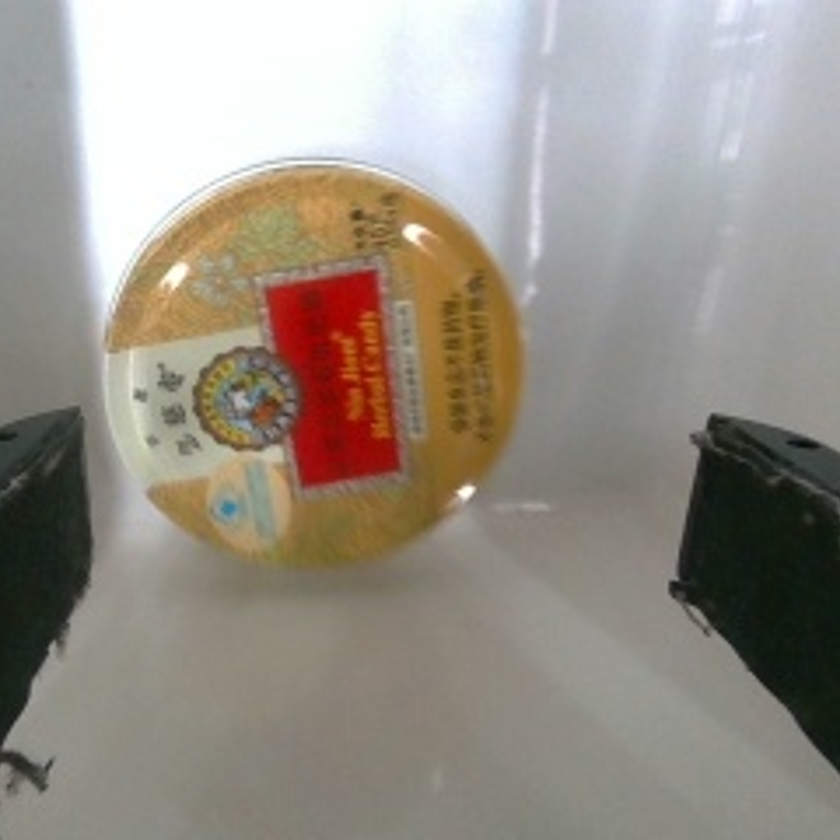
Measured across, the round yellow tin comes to 68 mm.
